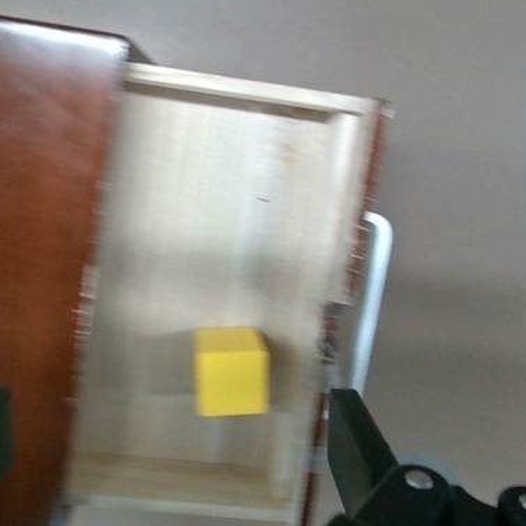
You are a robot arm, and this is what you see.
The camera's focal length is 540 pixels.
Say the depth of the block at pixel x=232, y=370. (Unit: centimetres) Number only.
39.3
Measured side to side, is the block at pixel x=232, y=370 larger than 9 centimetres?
Nope
